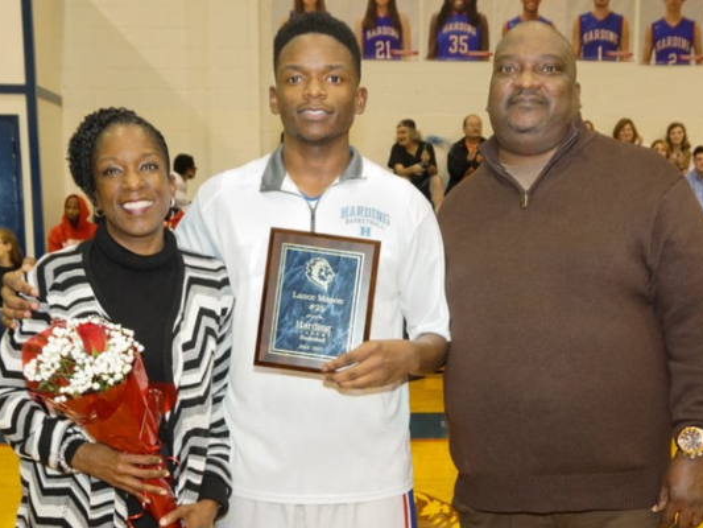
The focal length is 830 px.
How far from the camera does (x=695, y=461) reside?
2.16m

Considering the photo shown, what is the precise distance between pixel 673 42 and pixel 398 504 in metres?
10.7

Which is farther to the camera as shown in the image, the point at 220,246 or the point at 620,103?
the point at 620,103

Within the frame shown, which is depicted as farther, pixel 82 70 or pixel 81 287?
pixel 82 70

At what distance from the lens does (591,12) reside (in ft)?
36.7

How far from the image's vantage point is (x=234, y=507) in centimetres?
219

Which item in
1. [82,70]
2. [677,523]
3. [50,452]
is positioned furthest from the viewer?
[82,70]

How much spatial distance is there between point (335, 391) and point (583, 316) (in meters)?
0.70

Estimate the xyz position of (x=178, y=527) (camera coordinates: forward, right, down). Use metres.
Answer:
(2.06, -0.43, 0.65)

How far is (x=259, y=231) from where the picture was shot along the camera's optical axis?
85.9 inches

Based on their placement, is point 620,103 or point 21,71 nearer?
point 21,71

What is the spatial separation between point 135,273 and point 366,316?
586mm

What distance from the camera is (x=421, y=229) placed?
2.26 m

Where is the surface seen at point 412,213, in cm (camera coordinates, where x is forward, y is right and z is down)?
(225, 16, -14)

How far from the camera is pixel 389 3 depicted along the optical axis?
10899mm

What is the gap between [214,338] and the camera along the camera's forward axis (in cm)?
209

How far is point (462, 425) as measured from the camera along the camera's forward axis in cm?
239

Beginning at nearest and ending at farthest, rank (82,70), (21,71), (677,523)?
(677,523) < (21,71) < (82,70)

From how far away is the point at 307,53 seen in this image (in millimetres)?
2184

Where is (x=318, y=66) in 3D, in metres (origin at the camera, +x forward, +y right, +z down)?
(2.18, -0.09, -0.52)

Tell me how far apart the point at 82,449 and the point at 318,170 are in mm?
921

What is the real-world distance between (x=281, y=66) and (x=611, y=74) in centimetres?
1005

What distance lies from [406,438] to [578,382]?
487mm
